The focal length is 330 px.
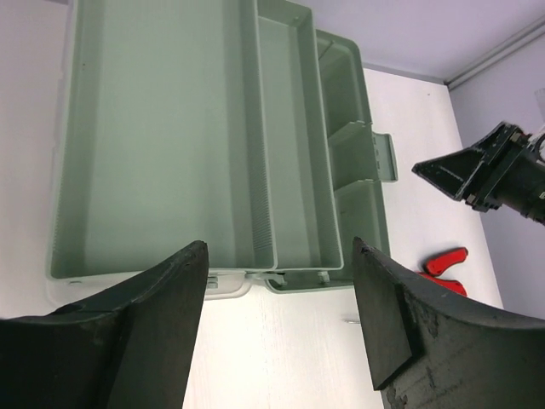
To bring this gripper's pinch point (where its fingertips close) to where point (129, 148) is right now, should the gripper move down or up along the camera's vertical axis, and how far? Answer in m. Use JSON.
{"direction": "up", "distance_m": 0.071}

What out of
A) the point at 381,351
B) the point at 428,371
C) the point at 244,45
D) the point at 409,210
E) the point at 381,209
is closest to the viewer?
the point at 428,371

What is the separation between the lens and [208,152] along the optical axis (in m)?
0.34

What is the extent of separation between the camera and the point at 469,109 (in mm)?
905

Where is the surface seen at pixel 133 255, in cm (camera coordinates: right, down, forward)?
(-12.2, 4.2, 28.1)

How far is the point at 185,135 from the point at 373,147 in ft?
1.11

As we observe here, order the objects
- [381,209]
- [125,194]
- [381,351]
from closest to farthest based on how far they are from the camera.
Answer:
[381,351], [125,194], [381,209]

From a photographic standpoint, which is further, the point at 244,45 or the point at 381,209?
the point at 381,209

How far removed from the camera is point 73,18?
287 millimetres

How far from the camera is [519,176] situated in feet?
1.17

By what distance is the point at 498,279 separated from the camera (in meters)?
0.85

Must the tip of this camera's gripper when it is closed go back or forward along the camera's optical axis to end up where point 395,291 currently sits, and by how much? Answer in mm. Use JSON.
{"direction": "back", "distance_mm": 58}

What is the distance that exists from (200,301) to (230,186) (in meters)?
0.21

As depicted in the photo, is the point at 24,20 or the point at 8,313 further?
the point at 24,20

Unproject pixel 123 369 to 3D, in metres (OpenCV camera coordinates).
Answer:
(-0.033, 0.035, 0.070)

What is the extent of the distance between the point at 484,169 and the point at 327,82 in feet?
1.24

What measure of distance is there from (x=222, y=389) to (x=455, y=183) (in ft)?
1.35

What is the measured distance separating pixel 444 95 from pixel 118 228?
887 mm

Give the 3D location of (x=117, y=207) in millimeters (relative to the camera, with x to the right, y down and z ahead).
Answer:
(-138, 2, 286)

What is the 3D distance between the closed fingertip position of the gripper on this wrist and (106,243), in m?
0.19

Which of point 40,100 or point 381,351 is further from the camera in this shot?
point 40,100

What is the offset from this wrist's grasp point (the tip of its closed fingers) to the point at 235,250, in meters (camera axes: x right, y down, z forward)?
(-0.041, 0.024, 0.173)

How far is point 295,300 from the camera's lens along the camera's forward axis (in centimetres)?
54.2

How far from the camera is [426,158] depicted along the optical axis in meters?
0.78

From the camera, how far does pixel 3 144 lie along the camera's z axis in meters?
0.42

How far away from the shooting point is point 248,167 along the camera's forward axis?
348 millimetres
